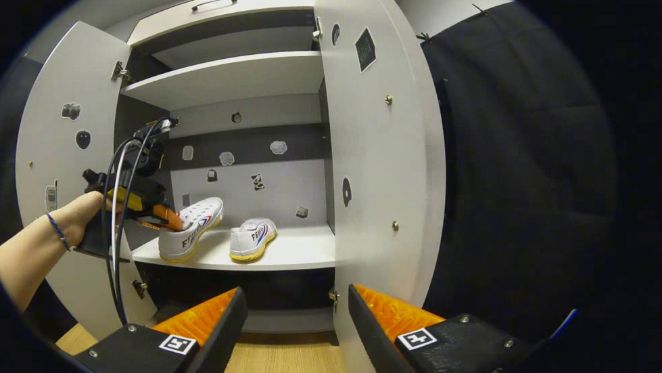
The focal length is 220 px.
Find the depth of point (157, 276). Give it in inches. ~15 in
Which is farther out, point (208, 57) or point (356, 190)? Point (208, 57)
Point (266, 135) is how far from the camera? Give it in inches. ~24 in
